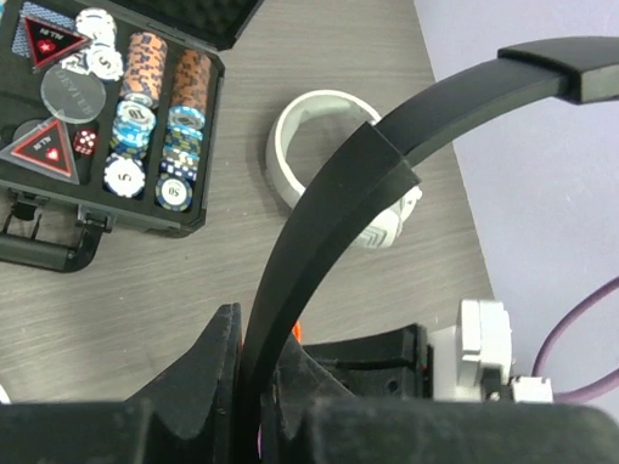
Which one is more in the foreground, the spot at pixel column 168, row 16 or the spot at pixel column 253, row 73?

The spot at pixel column 168, row 16.

What's the distance to the spot at pixel column 603, row 401 from the camera position?

0.785 meters.

Give me the depth of the spot at pixel column 533, row 219.

0.830 meters.

How much more distant from the viewpoint is the spot at pixel column 563, row 354 than the spot at pixel column 220, row 145?

0.195 meters.

